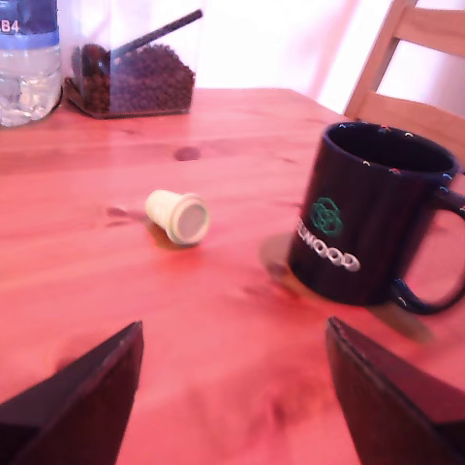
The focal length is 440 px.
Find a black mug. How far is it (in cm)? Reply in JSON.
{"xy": [367, 222], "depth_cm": 25.5}
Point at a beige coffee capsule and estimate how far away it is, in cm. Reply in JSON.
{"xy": [178, 216], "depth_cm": 29.4}
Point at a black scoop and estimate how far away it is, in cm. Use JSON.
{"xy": [138, 39], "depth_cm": 48.9}
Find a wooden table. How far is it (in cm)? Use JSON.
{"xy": [18, 282], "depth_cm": 25.7}
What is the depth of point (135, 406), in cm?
20.0
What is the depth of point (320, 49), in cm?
76.6
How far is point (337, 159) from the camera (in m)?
0.254
